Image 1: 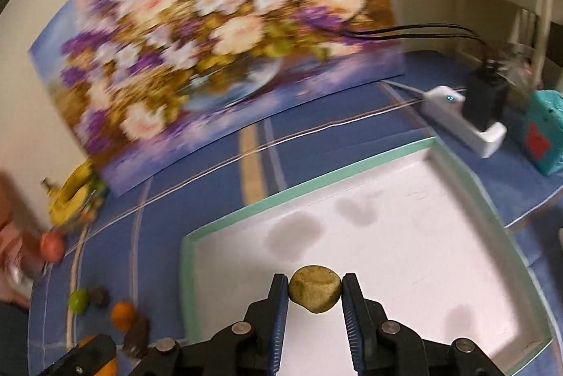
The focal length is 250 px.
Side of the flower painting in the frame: left.
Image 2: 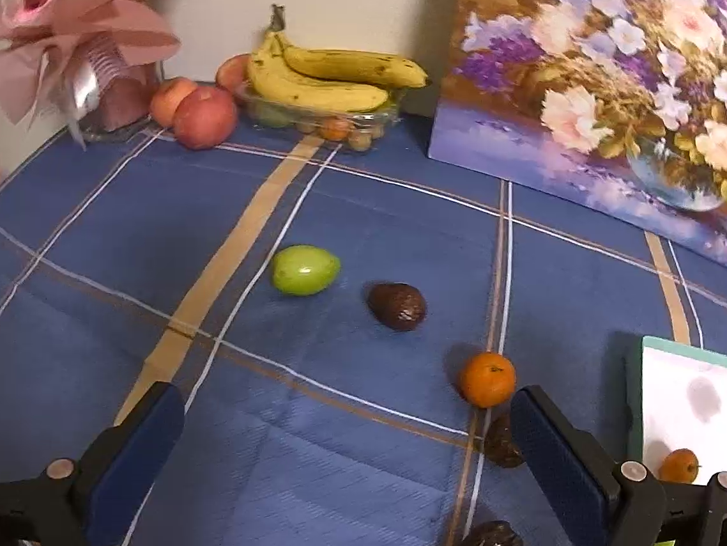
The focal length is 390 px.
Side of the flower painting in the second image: right.
